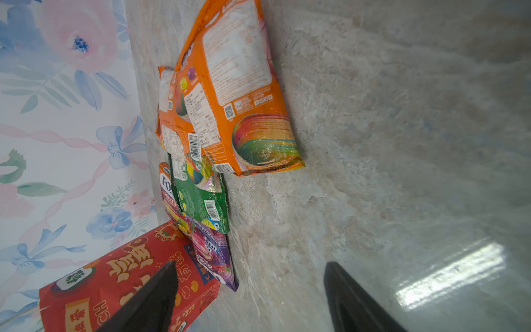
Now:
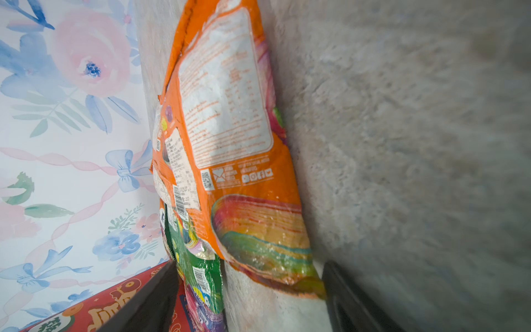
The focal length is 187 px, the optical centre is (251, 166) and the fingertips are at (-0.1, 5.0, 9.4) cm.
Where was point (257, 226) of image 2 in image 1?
[264, 131]
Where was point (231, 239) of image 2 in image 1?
[247, 147]
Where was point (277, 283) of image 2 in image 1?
[277, 167]
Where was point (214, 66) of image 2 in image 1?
[234, 34]
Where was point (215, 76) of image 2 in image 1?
[234, 41]
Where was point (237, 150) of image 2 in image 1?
[251, 86]
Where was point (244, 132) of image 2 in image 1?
[255, 74]
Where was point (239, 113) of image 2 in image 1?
[252, 62]
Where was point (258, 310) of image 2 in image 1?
[258, 216]
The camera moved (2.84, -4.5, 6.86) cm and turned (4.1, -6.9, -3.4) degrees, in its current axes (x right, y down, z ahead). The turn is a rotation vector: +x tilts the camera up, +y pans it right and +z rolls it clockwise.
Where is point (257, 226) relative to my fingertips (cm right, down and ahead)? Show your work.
Same point in image 1: (264, 131)
Lens distortion: small, but non-square pixels can throw off triangulation
Depth ≈ 9.7 cm
Right of the camera ≈ 0.3 cm
Down from the camera ≈ 2.9 cm
Offset = (right, down, depth) - fingertips = (0.3, 2.9, 9.7) - (-0.1, 5.0, 9.4) = (0.4, -2.1, 0.3) cm
If I closed now, would that point be between the fingertips? maybe
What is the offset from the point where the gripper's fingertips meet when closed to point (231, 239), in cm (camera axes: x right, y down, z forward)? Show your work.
Same point in image 1: (247, 147)
Lens distortion: small, but non-square pixels can throw off triangulation
Depth ≈ 11.0 cm
Right of the camera ≈ -1.2 cm
Down from the camera ≈ 4.1 cm
Offset = (right, down, depth) - fingertips = (-1.2, 4.1, 11.0) - (-0.1, 5.0, 9.4) = (-1.1, -0.9, 1.6) cm
If I closed now, would that point be between the fingertips? no
